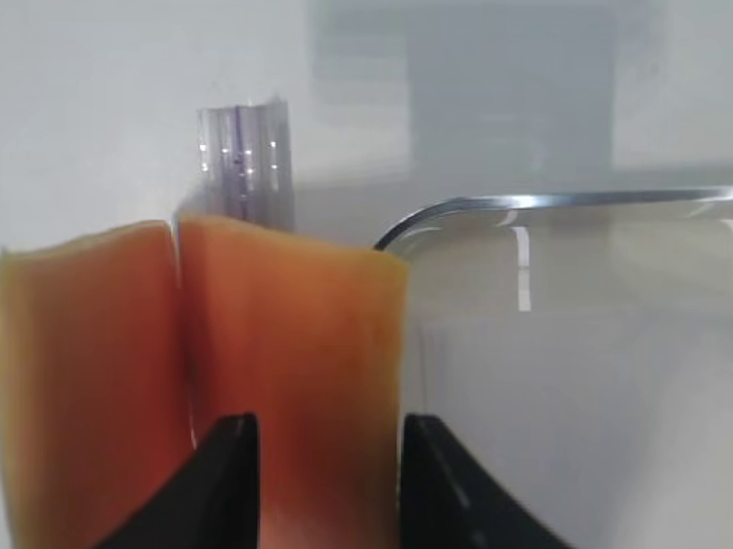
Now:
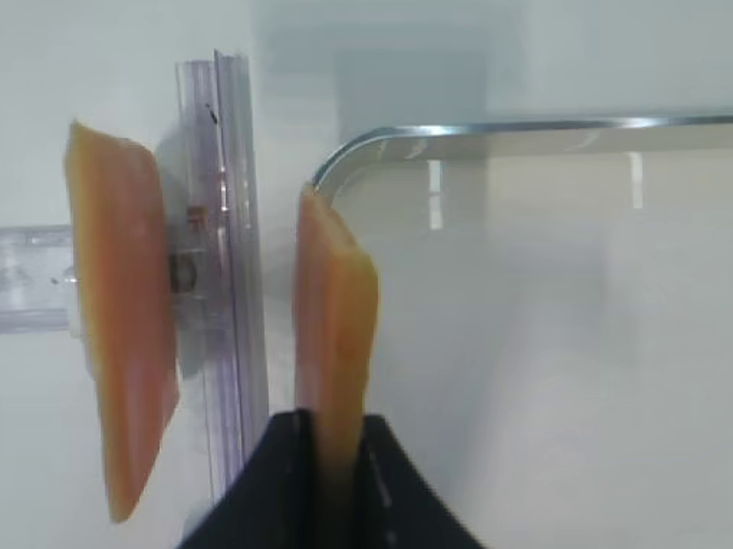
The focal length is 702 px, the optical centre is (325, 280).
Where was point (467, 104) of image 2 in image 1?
[575, 156]
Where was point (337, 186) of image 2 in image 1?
[399, 258]
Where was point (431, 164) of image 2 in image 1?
[519, 232]
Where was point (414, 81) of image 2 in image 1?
[504, 127]
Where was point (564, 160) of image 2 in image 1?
[705, 228]
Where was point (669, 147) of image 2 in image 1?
out of view
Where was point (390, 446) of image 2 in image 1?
on the gripper
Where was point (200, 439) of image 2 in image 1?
out of view
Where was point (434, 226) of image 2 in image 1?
[523, 307]
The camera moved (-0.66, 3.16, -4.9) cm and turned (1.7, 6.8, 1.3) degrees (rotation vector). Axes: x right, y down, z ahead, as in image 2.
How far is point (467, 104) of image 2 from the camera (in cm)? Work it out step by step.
Same point in image 1: (575, 156)
Lens distortion: small
Corrected for the turn = (575, 156) rotated by (-1.7, -6.8, -1.3) degrees = (481, 177)
Parallax in y = 177 - 104 = 73 px
Pixels from centre = 177 - 280 = -103 px
Depth = (focal length × move down - pixels from centre × move ahead) / parallax = (702 × 3.16 - (-103) × (-4.9)) / 73 = (2218.32 - 504.7) / 73 = 1713.62 / 73 = 23.5 cm
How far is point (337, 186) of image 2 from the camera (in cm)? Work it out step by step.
Same point in image 1: (399, 258)
Lens distortion: small
Corrected for the turn = (399, 258) rotated by (-1.7, -6.8, -1.3) degrees = (315, 278)
Parallax in y = 278 - 186 = 92 px
Pixels from centre = 278 - 280 = -2 px
Depth = (focal length × move down - pixels from centre × move ahead) / parallax = (702 × 3.16 - (-2) × (-4.9)) / 92 = (2218.32 - 9.8) / 92 = 2208.52 / 92 = 24.0 cm
